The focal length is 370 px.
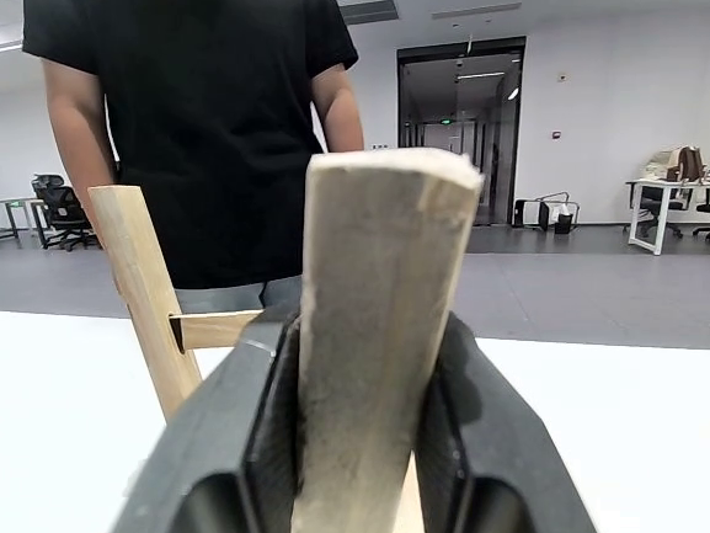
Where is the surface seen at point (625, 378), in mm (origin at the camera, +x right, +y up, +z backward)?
(267, -110, -359)

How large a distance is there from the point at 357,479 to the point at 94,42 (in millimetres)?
756

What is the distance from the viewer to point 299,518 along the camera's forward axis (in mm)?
78

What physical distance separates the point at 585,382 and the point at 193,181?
617mm

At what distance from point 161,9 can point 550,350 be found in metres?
0.716

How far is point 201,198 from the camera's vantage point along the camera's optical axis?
637 millimetres

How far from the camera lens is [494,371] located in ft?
0.213

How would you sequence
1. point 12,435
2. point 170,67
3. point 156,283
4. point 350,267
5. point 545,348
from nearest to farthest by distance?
1. point 350,267
2. point 156,283
3. point 12,435
4. point 545,348
5. point 170,67

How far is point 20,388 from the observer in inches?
15.63

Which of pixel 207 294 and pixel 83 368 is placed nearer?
pixel 83 368

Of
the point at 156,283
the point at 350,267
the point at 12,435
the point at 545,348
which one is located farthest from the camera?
the point at 545,348

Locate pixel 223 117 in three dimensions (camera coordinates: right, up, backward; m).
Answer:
(-0.213, 0.241, -0.622)

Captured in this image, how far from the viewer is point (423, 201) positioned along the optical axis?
5.7 centimetres

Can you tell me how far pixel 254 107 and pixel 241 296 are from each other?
0.325 m

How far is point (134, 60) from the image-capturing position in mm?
582

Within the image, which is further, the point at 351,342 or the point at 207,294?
the point at 207,294

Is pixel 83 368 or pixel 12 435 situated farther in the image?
pixel 83 368

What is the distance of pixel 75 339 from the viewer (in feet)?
1.672

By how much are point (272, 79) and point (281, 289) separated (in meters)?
0.361

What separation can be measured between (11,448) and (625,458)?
0.490 meters

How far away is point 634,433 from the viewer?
289 mm

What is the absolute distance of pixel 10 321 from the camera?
0.582m

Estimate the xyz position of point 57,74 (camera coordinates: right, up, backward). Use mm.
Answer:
(-462, 297, -596)
